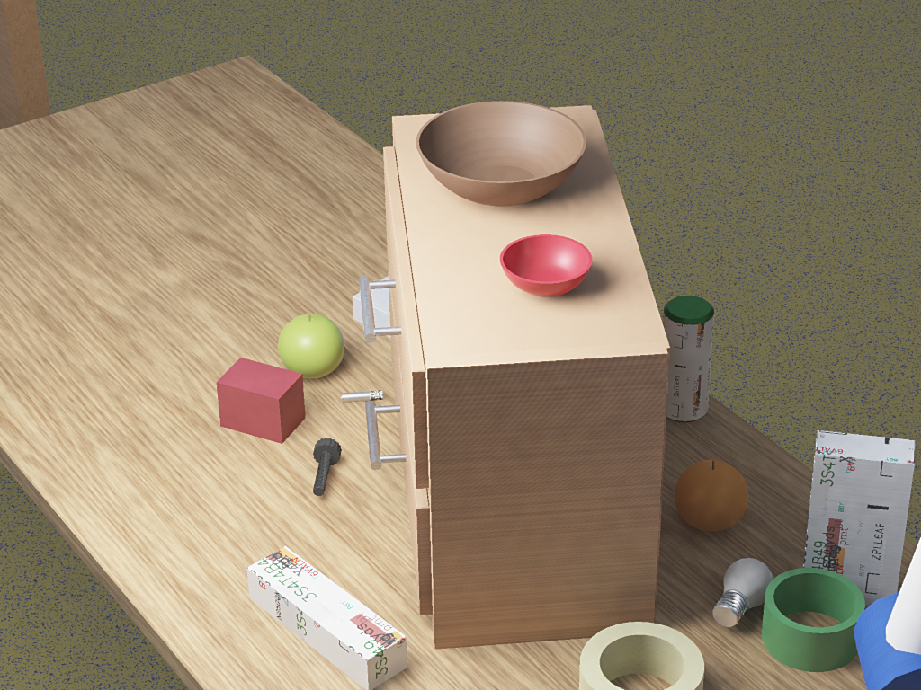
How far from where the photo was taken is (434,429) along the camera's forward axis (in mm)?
1808

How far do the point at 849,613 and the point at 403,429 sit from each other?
18.49 inches

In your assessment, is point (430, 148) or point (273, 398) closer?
point (430, 148)

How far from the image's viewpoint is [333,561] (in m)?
2.06

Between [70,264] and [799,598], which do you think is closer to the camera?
[799,598]

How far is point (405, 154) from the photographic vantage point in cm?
208.1

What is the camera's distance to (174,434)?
7.336 ft

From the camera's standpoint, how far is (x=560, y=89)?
16.050 feet

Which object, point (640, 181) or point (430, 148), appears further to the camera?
point (640, 181)

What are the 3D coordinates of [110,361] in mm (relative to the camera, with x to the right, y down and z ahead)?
(-395, 19, 2352)

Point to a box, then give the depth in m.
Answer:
[860, 509], 1.930 m

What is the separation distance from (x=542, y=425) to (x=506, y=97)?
122.60 inches

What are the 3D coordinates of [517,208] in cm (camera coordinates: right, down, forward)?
(5.5, -13.0, 199.1)

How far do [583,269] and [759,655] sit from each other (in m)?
0.40

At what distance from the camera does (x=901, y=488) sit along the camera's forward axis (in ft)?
6.26

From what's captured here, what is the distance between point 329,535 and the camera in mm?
2091

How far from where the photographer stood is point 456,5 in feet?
17.32

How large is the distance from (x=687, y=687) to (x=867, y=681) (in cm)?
16.8
